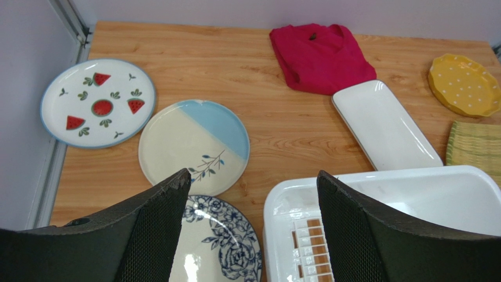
How far does the floral plate located at (218, 257) sit to either side of the jaws, in mm? A rough figure will do.
58 mm to the left
How much reach is still needed along the approach axis to get level with the floral plate located at (218, 257), in mm? A rough figure will do.
about 42 mm
